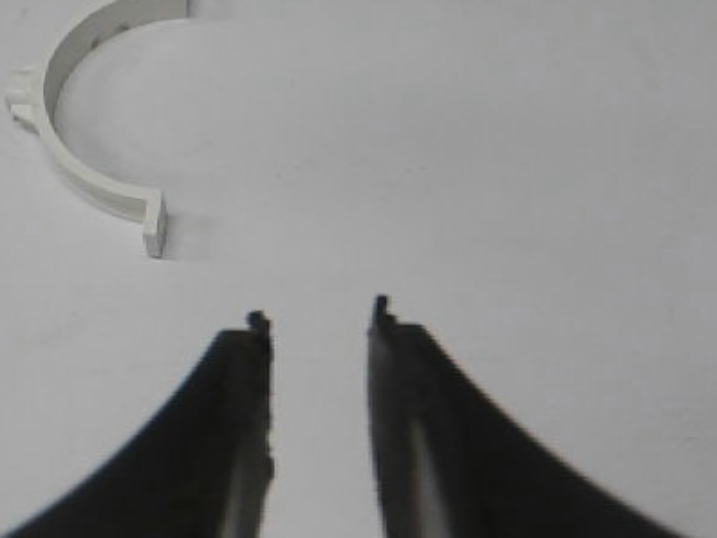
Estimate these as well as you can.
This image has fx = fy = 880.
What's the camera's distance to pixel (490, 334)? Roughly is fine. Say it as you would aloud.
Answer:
Thirty-five centimetres.
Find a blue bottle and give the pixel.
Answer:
Not found.
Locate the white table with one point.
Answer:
(604, 183)
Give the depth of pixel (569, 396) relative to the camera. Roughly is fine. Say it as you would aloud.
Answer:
Thirty-four centimetres.
